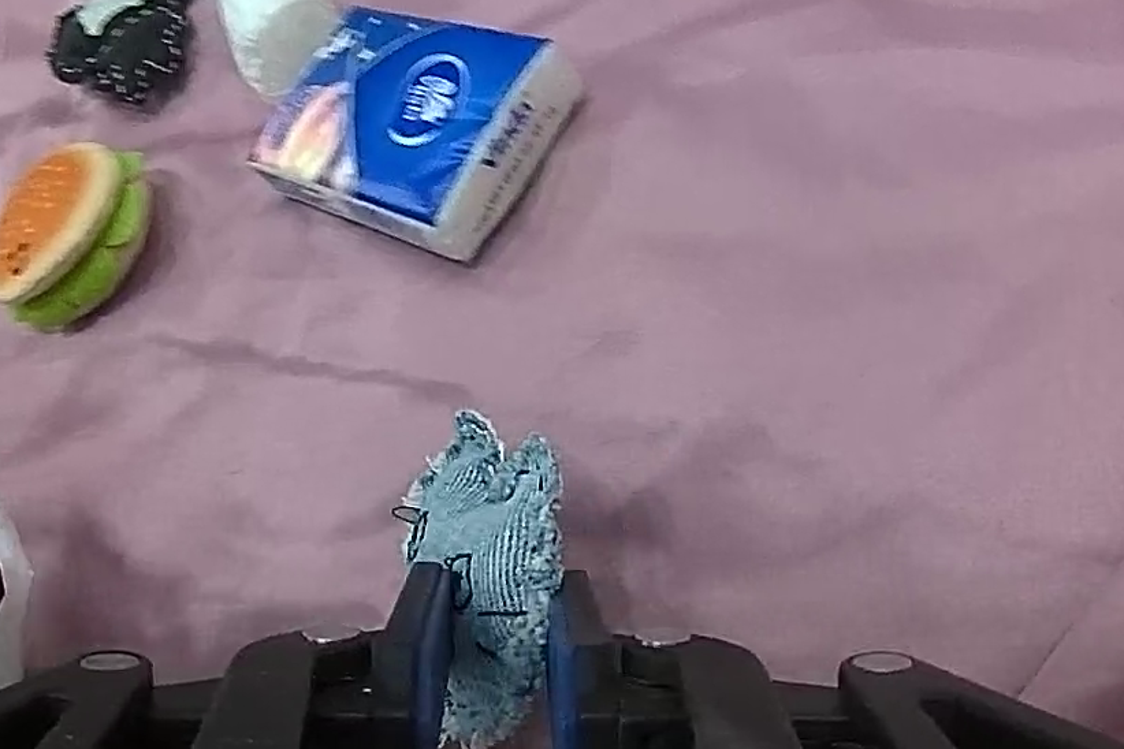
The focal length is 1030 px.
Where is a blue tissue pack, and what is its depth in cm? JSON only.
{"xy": [415, 130], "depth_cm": 22.7}
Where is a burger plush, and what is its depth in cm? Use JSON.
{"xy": [73, 223], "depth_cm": 26.3}
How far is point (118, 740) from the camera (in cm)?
7.7
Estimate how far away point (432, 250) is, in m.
0.230
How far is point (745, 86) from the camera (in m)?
0.220
